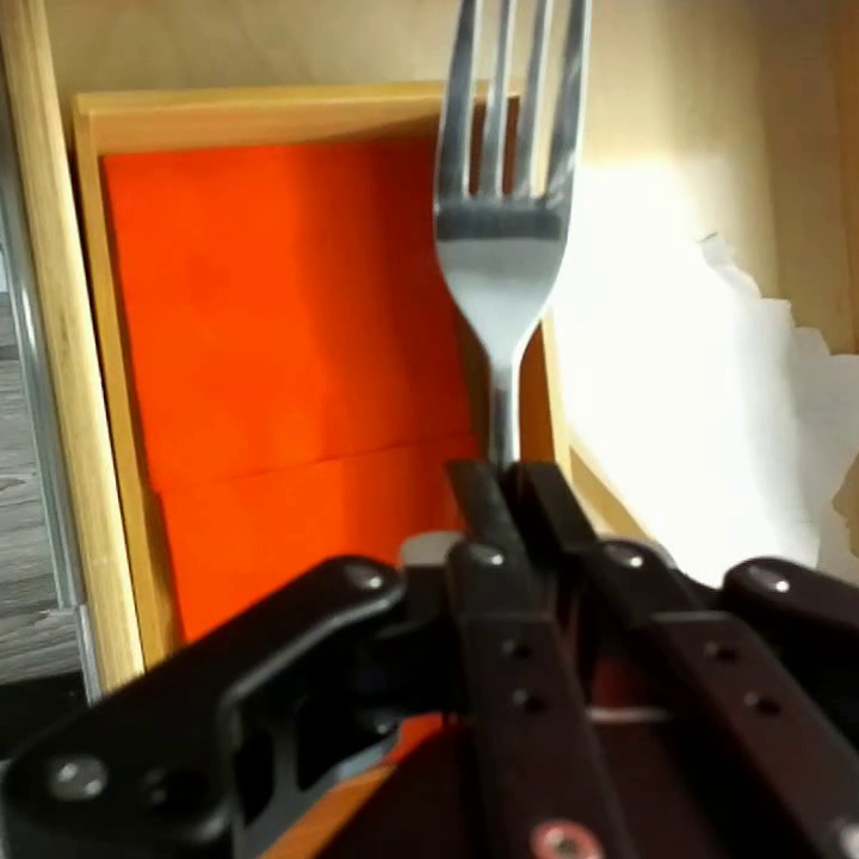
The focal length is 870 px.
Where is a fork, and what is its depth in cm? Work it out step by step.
Pixel: (500, 228)
Endpoints: (434, 219), (567, 236)
Size in pixels = √((567 - 434)² + (236 - 219)²) = 134 px
Physical size ≈ 2.6 cm
Distance = focal length × physical size / size in pixels = 870 × 2.6 / 134 = 16.9 cm
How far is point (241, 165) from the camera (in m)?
0.326
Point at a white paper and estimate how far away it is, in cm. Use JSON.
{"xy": [722, 415], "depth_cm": 39.9}
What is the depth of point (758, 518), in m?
0.405
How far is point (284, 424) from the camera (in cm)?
33.5
